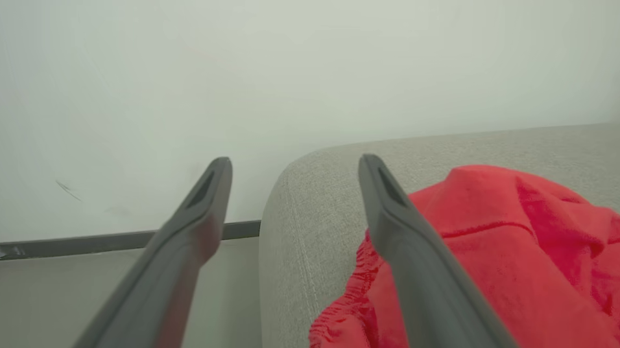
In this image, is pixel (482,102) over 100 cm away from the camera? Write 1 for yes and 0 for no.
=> 0
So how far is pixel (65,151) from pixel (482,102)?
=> about 85.1 cm
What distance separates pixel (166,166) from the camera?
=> about 65.0 cm
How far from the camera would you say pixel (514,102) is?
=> about 71.0 cm
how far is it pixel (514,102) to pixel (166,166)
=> about 74.0 cm
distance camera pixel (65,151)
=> about 59.3 cm
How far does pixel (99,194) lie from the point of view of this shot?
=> about 65.2 cm
